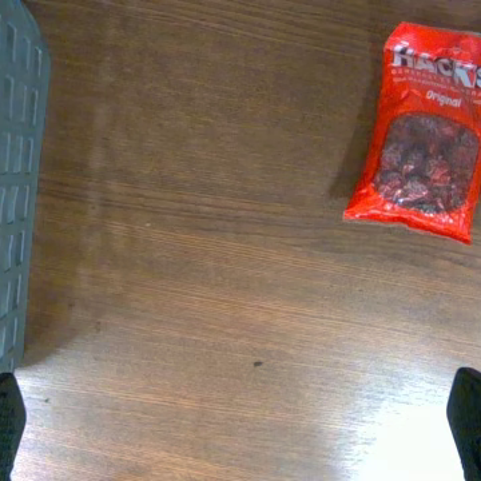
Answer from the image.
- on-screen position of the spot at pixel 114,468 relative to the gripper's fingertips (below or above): Below.
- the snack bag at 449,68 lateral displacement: 16.9cm to the right.
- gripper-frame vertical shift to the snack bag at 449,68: 4.5cm up.
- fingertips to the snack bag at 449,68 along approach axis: 30.1cm.
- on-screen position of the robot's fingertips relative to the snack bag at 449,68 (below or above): Below.
